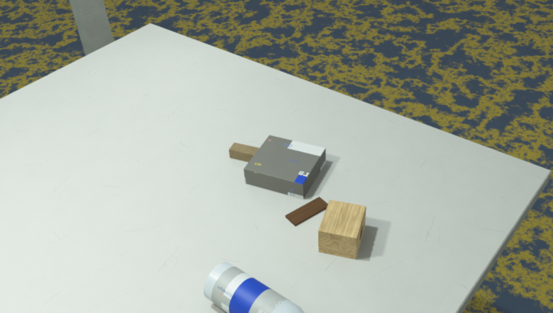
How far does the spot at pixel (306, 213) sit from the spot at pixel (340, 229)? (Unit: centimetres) around 10.2 cm
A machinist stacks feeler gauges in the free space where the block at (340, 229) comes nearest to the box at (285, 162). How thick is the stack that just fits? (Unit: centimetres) around 6.5 cm
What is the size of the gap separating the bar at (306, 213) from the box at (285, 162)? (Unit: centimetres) around 1.4 cm
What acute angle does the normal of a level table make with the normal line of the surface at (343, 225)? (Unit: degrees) around 0°
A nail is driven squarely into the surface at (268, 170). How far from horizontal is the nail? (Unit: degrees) around 90°
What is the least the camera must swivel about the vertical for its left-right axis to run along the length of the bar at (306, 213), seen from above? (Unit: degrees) around 36°
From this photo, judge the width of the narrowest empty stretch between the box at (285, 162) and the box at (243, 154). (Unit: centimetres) around 0.5 cm
